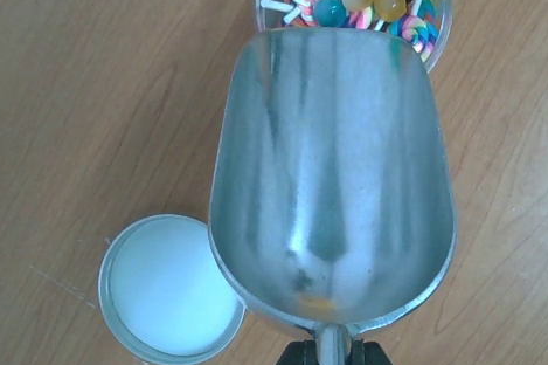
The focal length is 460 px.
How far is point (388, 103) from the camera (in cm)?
12.2
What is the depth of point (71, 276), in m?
0.268
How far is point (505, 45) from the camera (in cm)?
23.8
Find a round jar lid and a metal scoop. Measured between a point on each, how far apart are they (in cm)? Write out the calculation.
Round jar lid: pixel (170, 289), depth ≈ 26.1 cm
Metal scoop: pixel (332, 180), depth ≈ 11.4 cm
Gap in the image plane ≈ 10.8 cm
Depth gap = 26.1 - 11.4 = 14.7 cm
Distance = √(gap in the image plane² + depth gap²) = √(10.8² + 14.7²) = 18.2 cm
